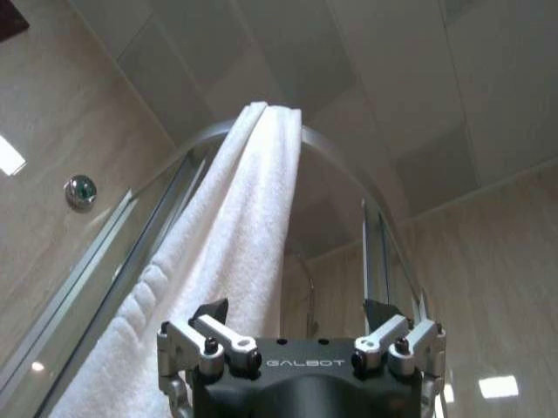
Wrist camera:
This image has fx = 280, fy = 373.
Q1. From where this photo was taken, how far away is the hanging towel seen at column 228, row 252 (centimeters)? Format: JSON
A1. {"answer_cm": 45.7}

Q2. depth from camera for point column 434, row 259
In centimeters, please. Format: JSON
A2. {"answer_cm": 116.4}

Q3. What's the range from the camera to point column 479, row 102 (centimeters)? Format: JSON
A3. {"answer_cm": 105.7}

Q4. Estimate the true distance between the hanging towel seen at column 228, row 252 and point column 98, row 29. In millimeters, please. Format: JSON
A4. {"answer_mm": 1170}

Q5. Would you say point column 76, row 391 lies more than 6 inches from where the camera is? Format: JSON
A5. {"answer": true}

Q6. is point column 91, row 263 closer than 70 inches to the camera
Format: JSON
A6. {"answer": true}

